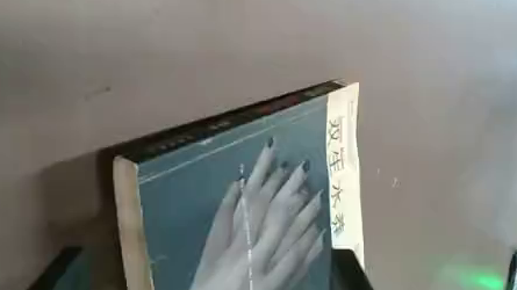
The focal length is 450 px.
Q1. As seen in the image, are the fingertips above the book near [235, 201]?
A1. No.

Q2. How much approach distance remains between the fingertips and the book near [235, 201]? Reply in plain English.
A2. It's 60 mm.

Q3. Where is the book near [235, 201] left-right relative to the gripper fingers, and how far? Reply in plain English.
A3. 7 mm to the right to line up with the book near [235, 201].

